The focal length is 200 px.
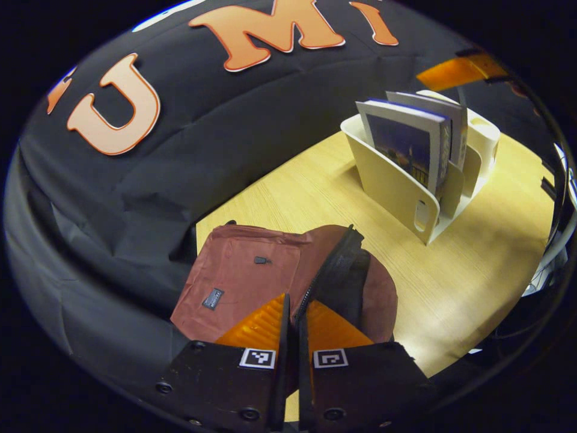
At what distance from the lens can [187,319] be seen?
269 mm

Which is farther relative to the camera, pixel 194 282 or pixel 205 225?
pixel 205 225

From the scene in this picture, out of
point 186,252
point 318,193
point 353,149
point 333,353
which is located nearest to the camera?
point 333,353

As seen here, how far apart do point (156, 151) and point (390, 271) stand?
64.8 cm

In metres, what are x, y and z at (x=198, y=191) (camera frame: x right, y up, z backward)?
(-0.296, 0.094, -0.576)

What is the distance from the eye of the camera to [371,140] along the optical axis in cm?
32.0

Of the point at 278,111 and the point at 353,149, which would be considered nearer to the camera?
the point at 353,149

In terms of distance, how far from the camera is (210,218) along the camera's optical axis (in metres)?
0.666

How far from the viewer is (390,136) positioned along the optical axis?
0.836ft

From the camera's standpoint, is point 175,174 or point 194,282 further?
point 175,174

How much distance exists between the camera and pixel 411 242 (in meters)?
0.318

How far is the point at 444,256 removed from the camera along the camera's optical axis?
26.5 cm

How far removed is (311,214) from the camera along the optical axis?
472 mm

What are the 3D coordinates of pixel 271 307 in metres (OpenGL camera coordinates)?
(-0.011, -0.070, -0.117)

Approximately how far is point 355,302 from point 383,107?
33.9 cm

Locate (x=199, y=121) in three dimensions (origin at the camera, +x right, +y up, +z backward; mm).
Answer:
(-230, 280, -400)

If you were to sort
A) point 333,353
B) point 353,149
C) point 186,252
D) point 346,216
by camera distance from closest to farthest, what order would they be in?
point 333,353 < point 353,149 < point 346,216 < point 186,252

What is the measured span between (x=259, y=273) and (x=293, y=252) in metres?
0.076

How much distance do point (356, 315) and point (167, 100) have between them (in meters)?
0.641

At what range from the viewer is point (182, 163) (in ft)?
1.555

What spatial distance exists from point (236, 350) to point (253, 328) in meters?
0.028

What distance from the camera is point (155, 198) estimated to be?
1.699ft

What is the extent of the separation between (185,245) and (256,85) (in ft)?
2.103
